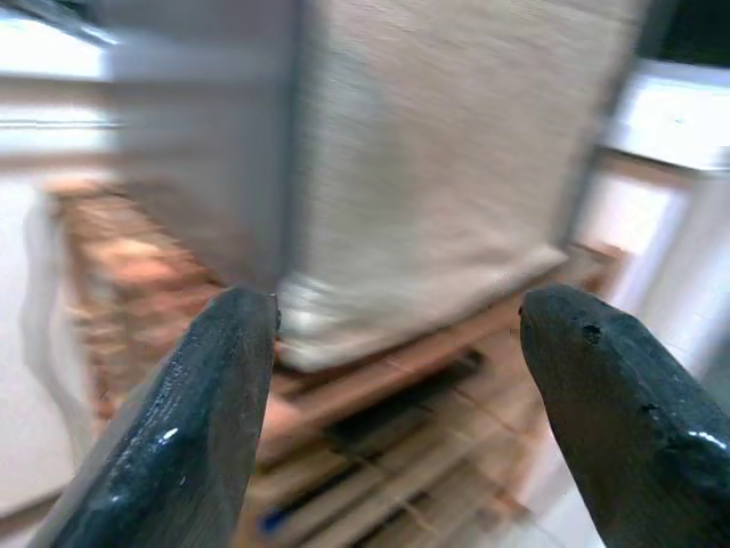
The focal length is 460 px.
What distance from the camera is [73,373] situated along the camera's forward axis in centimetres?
67.9

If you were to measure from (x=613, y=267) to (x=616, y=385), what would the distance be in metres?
0.662

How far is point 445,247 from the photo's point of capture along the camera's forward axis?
31.6 cm

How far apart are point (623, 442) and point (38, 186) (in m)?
0.669

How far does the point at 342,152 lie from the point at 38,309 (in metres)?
0.573

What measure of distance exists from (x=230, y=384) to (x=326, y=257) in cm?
19.9

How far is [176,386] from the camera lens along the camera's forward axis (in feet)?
0.203

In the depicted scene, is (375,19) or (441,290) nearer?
(375,19)

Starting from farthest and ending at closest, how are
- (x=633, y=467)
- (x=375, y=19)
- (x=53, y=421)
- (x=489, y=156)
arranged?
(x=53, y=421) → (x=489, y=156) → (x=375, y=19) → (x=633, y=467)

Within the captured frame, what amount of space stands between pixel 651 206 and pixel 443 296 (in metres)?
0.437

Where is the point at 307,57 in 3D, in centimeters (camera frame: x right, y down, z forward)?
(-2.8, -11.0, 22.8)

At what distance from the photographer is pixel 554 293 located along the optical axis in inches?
3.49

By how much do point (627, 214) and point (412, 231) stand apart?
0.481 m

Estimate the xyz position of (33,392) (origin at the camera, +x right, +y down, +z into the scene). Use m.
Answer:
(-0.472, 0.165, 0.654)

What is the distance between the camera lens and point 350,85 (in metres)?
0.223

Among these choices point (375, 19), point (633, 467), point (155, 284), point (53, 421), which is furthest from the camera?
point (53, 421)

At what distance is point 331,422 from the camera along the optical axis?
1.014 ft

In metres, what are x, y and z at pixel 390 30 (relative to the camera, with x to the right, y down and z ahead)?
(0.013, -0.118, 0.217)

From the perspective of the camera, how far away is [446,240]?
314mm

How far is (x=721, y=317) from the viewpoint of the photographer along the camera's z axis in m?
1.038

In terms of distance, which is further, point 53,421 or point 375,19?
point 53,421

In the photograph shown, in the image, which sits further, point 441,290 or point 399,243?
point 441,290

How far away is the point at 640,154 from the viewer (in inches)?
23.35
